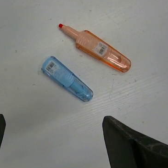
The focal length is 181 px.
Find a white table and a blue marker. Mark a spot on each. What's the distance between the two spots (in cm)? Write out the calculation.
White table: pixel (8, 10), depth ≈ 25.4 cm
Blue marker: pixel (67, 78), depth ≈ 25.4 cm
Difference across the image ≈ 12.8 cm
Depth difference = 25.4 - 25.4 = 0.0 cm
Straight-line distance = √(difference across the image² + depth difference²) = √(12.8² + 0.0²) = 12.8 cm
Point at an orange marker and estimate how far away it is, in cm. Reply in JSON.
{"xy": [99, 49], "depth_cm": 24.9}
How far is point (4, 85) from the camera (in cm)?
26.9
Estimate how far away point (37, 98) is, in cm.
27.1
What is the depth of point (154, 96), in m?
0.272
